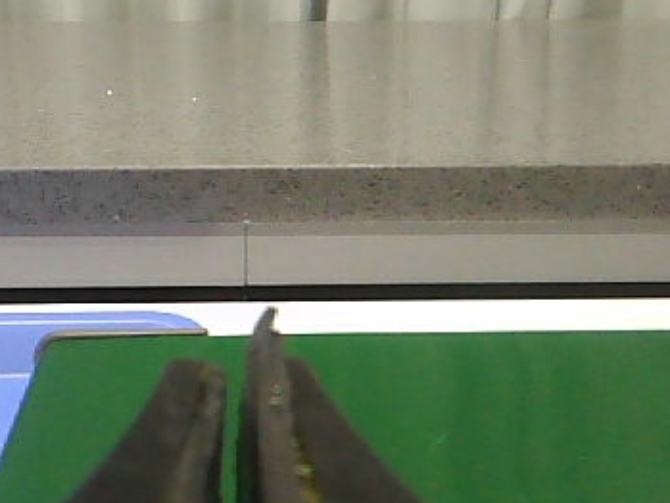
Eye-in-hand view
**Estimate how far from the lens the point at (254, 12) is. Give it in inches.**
42.3

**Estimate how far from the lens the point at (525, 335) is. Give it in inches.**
17.6

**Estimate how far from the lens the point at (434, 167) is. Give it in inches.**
23.7

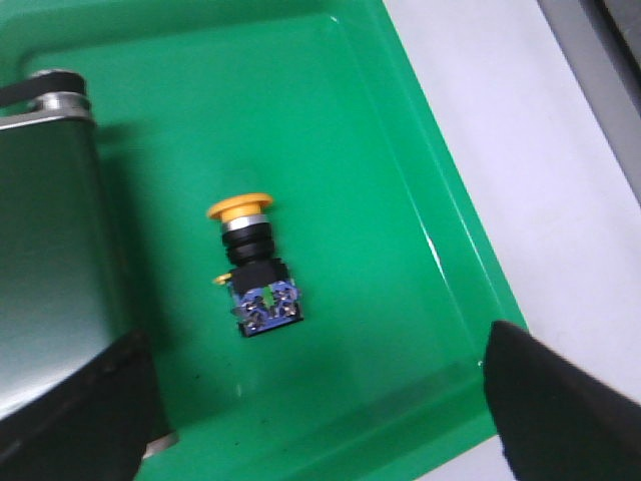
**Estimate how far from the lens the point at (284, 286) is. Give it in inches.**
11.1

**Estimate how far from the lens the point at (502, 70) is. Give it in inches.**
16.5

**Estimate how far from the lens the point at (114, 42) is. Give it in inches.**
12.4

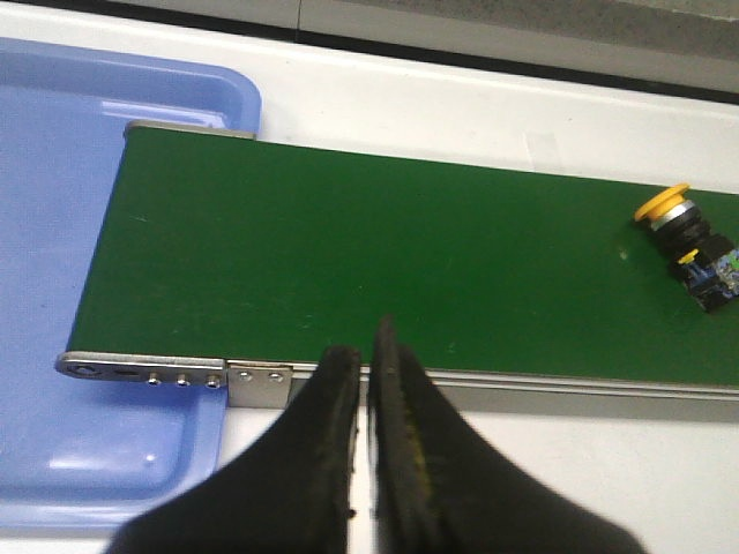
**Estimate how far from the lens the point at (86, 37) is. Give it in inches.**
18.4

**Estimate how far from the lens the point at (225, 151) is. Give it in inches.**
14.0

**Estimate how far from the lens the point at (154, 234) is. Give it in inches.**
12.5

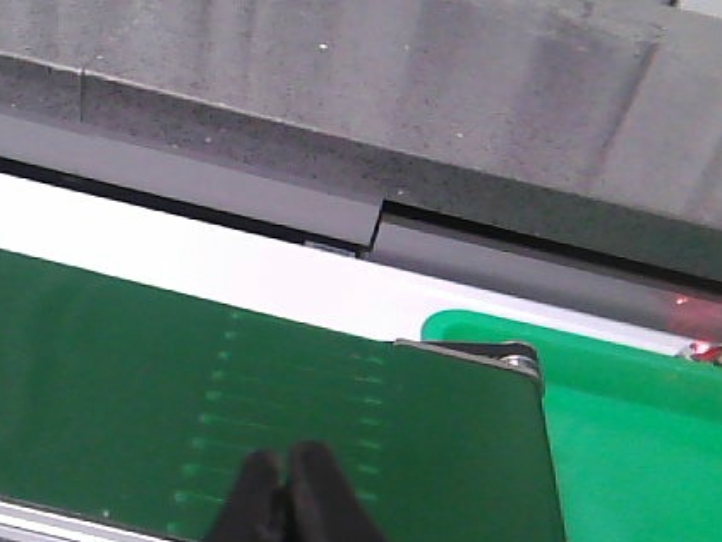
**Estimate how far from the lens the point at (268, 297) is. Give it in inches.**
21.8

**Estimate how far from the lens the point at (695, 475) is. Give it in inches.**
20.2

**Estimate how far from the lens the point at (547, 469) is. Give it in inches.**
15.2

